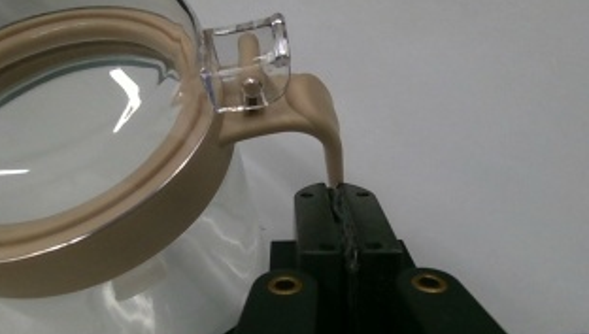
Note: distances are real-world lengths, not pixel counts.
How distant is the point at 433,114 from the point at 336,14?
0.335ft

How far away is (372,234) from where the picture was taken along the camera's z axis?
0.264ft

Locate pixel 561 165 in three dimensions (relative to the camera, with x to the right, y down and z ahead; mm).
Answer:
(124, -1, 189)

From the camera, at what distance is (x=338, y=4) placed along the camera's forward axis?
0.277m

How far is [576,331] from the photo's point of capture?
5.65 inches

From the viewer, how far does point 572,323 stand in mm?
145

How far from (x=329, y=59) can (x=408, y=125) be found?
0.066 m

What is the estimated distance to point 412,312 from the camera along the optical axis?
2.43 inches

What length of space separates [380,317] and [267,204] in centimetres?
11.4

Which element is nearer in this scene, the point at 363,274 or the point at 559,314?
the point at 363,274

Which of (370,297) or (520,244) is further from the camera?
(520,244)

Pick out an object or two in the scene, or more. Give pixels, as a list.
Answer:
- beige clasp lever (323,121)
- beige lid ring (38,150)

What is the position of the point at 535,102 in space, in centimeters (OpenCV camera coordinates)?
(12.5, -3.3, 21.3)

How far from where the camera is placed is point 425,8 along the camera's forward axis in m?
0.269

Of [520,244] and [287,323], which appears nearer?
[287,323]

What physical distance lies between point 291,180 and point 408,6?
6.13 inches

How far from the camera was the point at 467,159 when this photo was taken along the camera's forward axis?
7.62 inches

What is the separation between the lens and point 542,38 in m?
0.245
